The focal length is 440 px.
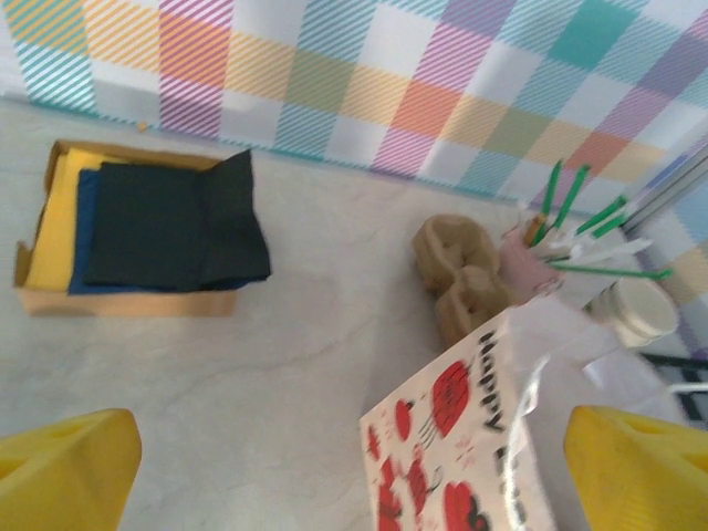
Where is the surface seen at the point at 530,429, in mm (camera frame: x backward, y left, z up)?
(-248, -105, -94)

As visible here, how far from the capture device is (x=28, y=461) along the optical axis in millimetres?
68

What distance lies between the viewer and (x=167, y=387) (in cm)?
44.7

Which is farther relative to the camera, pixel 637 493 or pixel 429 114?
pixel 429 114

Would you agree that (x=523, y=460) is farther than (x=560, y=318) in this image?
No

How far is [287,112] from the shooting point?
0.671 m

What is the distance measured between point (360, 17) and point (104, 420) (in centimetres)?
60.4

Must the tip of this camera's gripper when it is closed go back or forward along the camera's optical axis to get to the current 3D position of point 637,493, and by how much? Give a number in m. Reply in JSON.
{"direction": "back", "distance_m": 0.021}

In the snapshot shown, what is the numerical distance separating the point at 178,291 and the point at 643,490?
1.461 ft

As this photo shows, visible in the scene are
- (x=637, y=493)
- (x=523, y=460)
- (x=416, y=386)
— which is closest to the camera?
(x=637, y=493)

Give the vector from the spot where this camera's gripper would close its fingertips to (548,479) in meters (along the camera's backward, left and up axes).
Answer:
(-0.141, -0.108, -0.080)

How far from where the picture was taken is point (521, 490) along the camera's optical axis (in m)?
0.236

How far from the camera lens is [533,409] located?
25.1cm

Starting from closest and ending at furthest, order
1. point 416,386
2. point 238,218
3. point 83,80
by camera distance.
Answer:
point 416,386 < point 238,218 < point 83,80

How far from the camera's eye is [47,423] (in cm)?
39.6

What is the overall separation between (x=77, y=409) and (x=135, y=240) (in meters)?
0.183

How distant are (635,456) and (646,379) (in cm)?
29.8

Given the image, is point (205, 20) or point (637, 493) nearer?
point (637, 493)

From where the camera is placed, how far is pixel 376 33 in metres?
0.585

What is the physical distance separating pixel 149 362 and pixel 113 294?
8.1 cm

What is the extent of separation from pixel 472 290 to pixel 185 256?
0.354m

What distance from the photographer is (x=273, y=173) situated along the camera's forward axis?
677mm

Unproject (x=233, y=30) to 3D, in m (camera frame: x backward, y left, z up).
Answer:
(-0.565, 0.149, 0.310)

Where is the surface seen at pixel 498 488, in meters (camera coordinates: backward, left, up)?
(-0.253, -0.088, -0.130)

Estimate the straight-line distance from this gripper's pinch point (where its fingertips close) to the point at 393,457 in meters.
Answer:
0.343

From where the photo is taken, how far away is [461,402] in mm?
306

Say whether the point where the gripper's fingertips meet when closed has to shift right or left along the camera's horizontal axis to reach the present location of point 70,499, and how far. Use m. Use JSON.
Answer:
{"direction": "left", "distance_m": 0.047}
